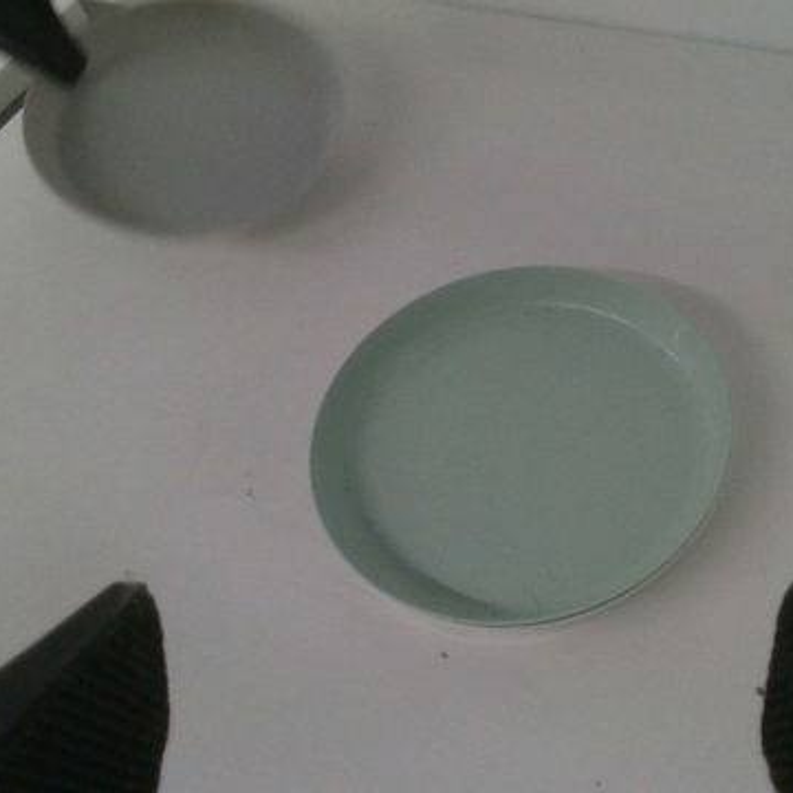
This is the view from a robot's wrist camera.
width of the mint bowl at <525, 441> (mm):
183
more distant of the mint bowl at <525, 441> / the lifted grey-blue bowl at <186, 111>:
lifted grey-blue bowl
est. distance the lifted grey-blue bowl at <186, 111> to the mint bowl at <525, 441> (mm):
309
